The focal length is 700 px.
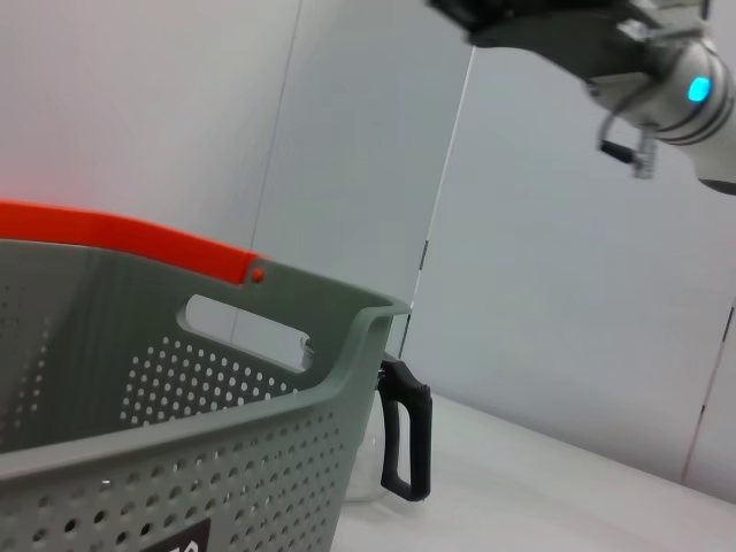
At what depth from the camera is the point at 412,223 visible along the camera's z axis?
3.054 feet

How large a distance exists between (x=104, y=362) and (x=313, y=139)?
1.039ft

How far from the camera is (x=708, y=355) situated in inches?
31.85

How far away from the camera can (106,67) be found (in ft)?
1.599

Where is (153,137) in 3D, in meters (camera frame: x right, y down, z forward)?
(-0.157, -0.109, 0.534)

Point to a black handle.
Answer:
[405,430]

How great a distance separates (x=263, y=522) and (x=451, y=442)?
1.658 ft

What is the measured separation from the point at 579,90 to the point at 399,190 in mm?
255

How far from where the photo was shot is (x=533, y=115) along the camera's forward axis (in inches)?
35.75

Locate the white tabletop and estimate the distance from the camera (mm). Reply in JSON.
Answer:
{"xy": [541, 483], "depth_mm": 717}

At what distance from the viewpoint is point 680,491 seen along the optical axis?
79.4cm

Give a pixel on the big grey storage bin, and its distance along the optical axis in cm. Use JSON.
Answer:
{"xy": [174, 426], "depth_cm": 23.4}

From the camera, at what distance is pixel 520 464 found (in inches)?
30.08

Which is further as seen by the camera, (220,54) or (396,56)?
(396,56)

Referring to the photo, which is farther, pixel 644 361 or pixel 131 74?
pixel 644 361

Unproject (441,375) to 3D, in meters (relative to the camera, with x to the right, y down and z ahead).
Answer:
(0.114, 0.134, 0.987)

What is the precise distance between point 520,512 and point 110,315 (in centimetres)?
39.4

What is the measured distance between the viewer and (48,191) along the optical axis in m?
0.474

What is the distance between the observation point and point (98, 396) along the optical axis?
1.607 feet
